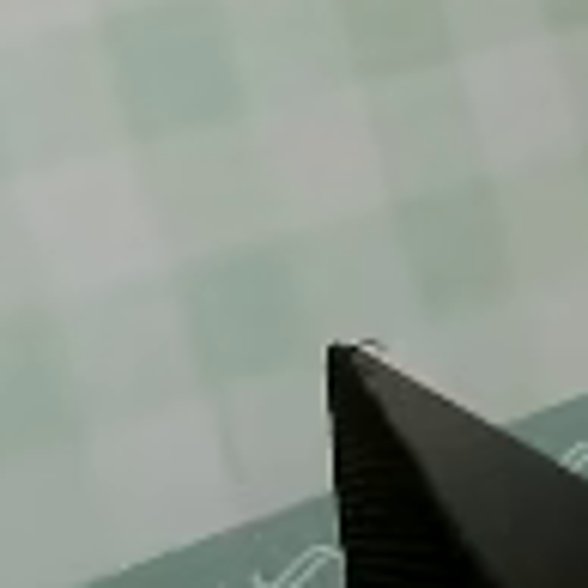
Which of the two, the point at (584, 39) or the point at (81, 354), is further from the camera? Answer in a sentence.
Depth comparison of the point at (584, 39) and the point at (81, 354): the farther is the point at (584, 39).

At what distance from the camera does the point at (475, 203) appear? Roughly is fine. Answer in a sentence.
Relative to the camera, the point at (475, 203) sits at a depth of 48cm.

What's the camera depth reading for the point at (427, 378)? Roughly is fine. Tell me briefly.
The point at (427, 378) appears at a camera distance of 47cm.

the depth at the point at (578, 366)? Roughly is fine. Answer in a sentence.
The z-distance from the camera to the point at (578, 366) is 50cm.

